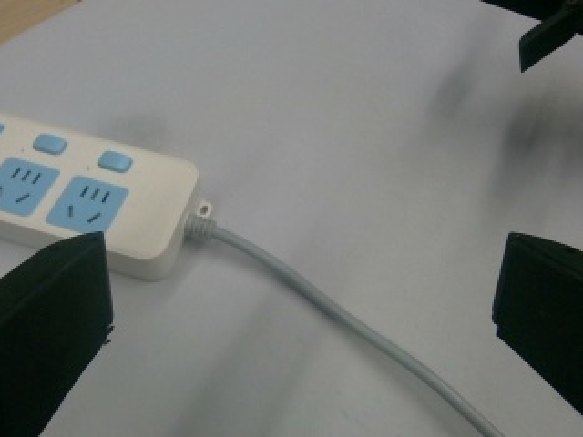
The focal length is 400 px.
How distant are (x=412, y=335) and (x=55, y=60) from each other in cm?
33.8

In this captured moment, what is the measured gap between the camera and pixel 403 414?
0.208 m

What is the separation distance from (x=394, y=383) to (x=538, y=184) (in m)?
0.202

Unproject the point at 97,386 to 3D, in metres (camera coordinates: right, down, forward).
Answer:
(-0.097, 0.084, 0.191)

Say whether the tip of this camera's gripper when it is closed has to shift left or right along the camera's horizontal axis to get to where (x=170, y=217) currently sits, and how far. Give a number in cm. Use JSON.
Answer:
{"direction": "left", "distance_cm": 7.0}

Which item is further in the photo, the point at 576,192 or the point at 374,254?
the point at 576,192

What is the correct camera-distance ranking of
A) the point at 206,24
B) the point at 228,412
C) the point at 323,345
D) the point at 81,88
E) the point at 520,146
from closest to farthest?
the point at 228,412 < the point at 323,345 < the point at 81,88 < the point at 520,146 < the point at 206,24

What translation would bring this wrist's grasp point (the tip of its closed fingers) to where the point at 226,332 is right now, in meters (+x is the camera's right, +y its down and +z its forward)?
(-0.038, 0.055, 0.103)

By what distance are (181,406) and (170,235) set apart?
8.7cm

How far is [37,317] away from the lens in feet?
0.200

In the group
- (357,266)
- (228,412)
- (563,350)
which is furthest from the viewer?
(357,266)

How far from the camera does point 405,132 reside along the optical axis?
0.325 m

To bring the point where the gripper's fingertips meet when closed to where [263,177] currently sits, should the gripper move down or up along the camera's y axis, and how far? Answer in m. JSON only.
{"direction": "up", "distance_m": 0.036}

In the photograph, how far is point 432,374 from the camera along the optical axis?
8.60 inches

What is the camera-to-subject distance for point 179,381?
0.199 metres

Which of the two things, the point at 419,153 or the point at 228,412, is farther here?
the point at 419,153

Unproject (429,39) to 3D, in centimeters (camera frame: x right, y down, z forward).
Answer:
(13.6, -17.9, 40.2)

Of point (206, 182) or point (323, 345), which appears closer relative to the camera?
point (323, 345)

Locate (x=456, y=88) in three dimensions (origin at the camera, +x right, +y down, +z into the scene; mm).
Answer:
(148, -117, 365)

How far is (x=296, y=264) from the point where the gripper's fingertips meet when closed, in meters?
0.133

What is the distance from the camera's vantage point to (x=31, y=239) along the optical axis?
0.690 feet

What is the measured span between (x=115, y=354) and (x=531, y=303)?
0.191 meters

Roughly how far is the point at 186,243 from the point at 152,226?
32 mm

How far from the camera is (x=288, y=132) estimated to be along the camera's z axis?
306mm

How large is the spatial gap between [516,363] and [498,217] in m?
0.103

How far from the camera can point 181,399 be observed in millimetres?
194

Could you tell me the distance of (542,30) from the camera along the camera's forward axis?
10.62 inches
